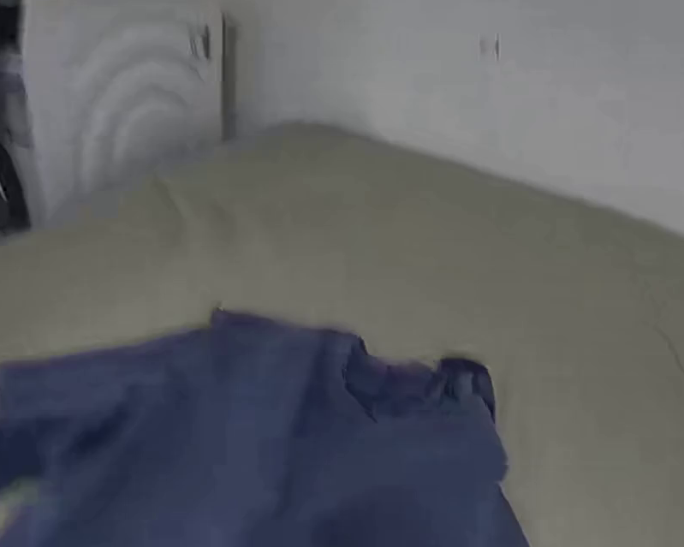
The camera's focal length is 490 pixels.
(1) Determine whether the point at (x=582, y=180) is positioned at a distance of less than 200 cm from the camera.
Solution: Yes
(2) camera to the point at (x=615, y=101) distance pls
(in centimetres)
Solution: 89.7 cm
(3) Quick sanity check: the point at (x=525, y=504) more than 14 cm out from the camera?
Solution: Yes
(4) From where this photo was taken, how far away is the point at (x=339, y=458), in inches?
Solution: 10.6 in
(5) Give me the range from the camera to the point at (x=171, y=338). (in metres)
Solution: 0.352 m
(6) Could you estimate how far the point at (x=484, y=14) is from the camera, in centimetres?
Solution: 93.7 cm
